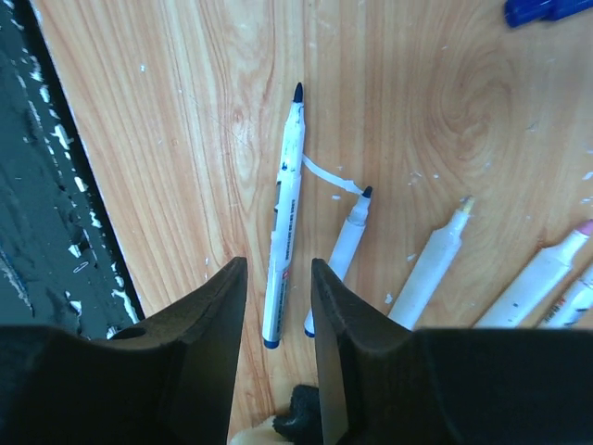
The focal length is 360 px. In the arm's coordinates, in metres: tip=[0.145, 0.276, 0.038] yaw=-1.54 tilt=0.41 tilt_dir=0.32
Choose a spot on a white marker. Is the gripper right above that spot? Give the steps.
White marker: at (443, 245)
Going straight down, the gripper lands at: (283, 248)
Error right in the picture ≈ 0.069 m
Error up in the picture ≈ 0.007 m
Picture right, in the arm's axes = (cos(yaw), sin(yaw)) = (cos(-1.54), sin(-1.54)) = (0.031, -1.000)
Picture up, in the arm's axes = (-sin(yaw), cos(yaw)) = (1.000, 0.031)
Move = error right × picture right + error up × picture up = 0.069 × (0.031, -1.000) + 0.007 × (1.000, 0.031) = (0.009, -0.069) m
New position = tip + move = (0.145, 0.276) + (0.009, -0.069) = (0.154, 0.207) m
Length of the move = √(0.009² + (-0.069)²) = 0.070 m
Lined up (within 0.02 m)? 0.070 ≥ 0.02, so no
